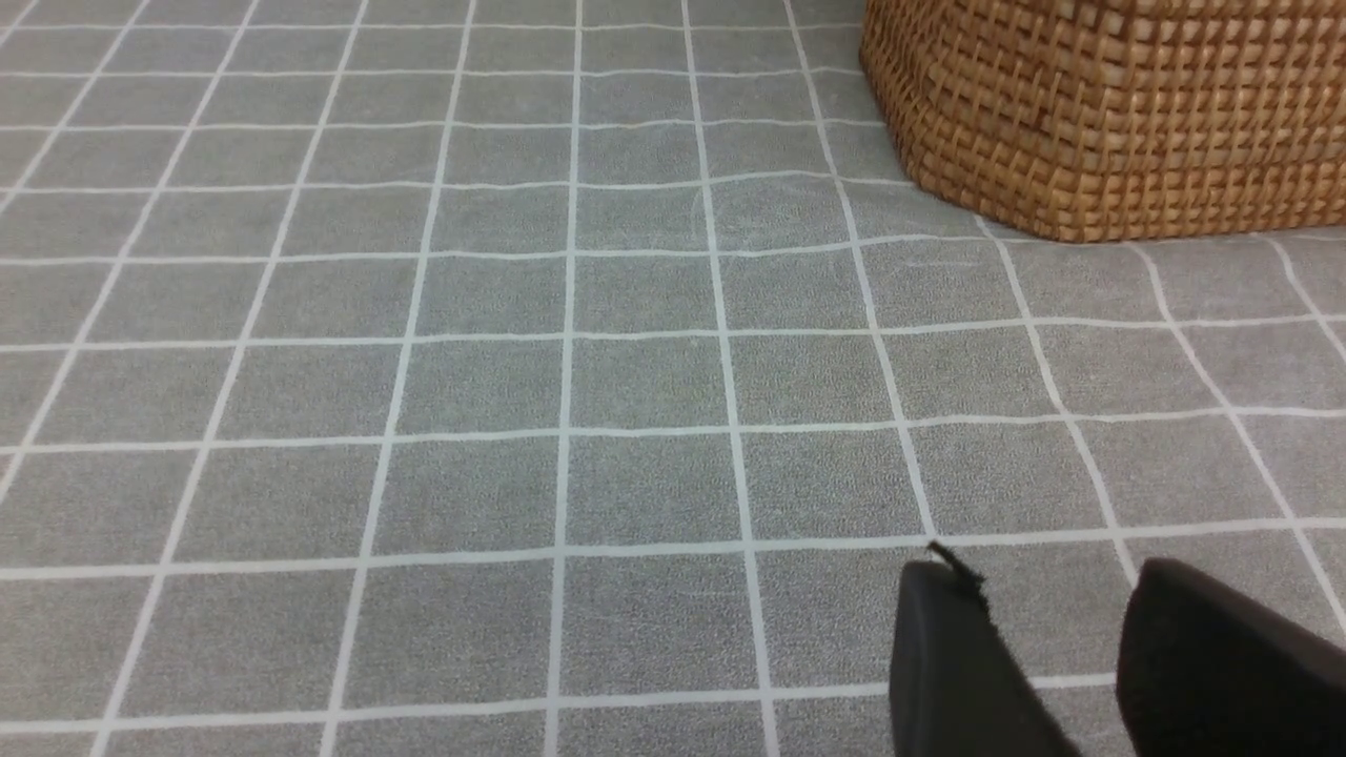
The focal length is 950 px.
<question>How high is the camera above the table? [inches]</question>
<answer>The camera is at 8.0 inches.</answer>
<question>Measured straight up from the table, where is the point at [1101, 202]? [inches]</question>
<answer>Its height is 0.7 inches.</answer>
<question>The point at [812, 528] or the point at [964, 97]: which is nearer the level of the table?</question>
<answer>It's the point at [812, 528].</answer>
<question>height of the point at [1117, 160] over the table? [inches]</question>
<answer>It's 1.3 inches up.</answer>
